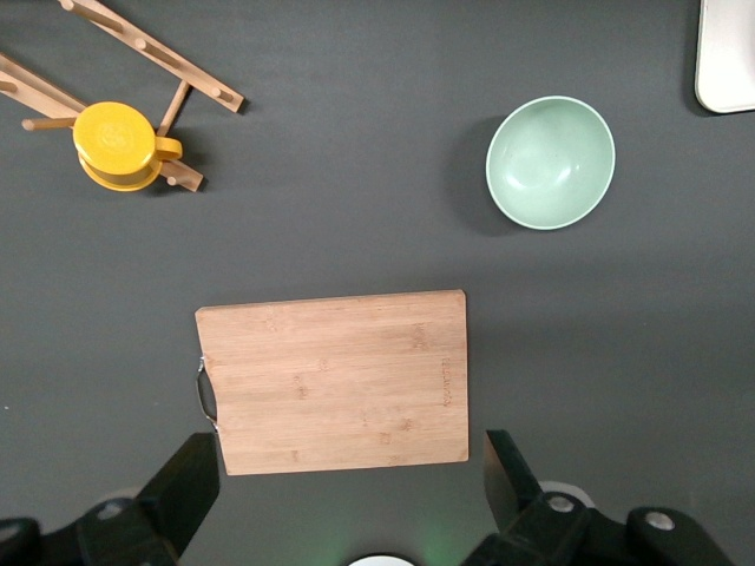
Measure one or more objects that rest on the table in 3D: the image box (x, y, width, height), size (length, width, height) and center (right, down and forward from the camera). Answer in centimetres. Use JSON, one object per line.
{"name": "light green bowl", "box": [486, 97, 129, 133], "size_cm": [13.4, 12.8, 4.1], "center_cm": [18.6, -13.1, 50.5]}

